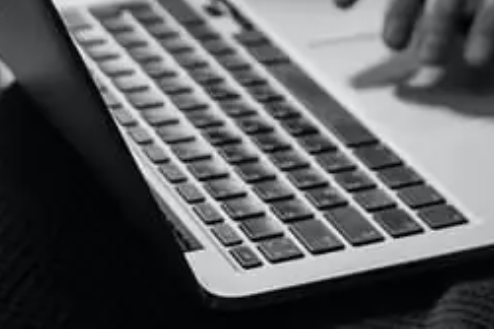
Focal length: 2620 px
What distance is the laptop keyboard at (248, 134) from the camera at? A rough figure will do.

~865 mm

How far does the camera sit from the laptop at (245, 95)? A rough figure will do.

~895 mm

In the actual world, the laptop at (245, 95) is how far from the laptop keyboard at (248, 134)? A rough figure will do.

~33 mm

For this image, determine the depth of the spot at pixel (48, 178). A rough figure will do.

~838 mm

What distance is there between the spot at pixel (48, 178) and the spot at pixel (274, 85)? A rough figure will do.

~102 mm

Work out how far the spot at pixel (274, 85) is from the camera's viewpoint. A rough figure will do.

~907 mm

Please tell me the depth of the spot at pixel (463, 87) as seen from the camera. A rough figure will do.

~929 mm

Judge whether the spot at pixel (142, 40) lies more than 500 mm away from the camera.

yes

